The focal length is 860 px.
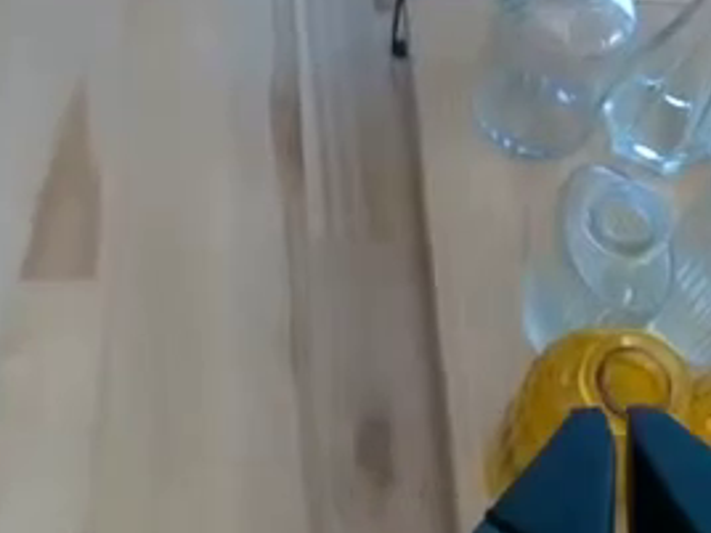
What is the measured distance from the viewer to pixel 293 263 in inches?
16.94

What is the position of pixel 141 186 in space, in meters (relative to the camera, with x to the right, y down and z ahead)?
(-0.098, -0.038, 0.446)

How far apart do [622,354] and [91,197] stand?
0.278 meters

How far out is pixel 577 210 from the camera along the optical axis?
0.314 metres

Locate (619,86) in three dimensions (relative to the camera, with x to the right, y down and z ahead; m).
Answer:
(0.135, -0.093, 0.430)

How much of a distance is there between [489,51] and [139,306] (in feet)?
0.646

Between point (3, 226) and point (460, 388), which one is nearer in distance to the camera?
point (460, 388)

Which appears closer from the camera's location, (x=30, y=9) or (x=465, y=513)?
(x=465, y=513)

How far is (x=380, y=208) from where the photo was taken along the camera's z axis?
449 millimetres

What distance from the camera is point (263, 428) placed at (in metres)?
0.389

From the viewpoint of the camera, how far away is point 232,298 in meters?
0.420

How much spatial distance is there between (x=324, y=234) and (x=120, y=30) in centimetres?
16.1

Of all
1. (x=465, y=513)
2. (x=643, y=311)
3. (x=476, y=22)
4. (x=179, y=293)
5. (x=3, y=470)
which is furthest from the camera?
(x=476, y=22)

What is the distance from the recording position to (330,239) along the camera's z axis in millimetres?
438

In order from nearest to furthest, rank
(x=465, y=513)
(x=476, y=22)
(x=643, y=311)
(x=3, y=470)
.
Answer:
(x=643, y=311) < (x=465, y=513) < (x=3, y=470) < (x=476, y=22)

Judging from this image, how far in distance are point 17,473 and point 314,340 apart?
0.129 meters

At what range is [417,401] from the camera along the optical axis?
39.8cm

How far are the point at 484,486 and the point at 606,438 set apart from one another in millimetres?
256

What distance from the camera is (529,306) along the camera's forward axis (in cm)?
37.3

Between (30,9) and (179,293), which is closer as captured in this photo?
(179,293)

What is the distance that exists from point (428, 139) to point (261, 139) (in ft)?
0.311

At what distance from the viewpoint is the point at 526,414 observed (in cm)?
28.5

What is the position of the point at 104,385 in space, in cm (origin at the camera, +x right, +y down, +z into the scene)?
(-10.3, 5.1, 39.5)
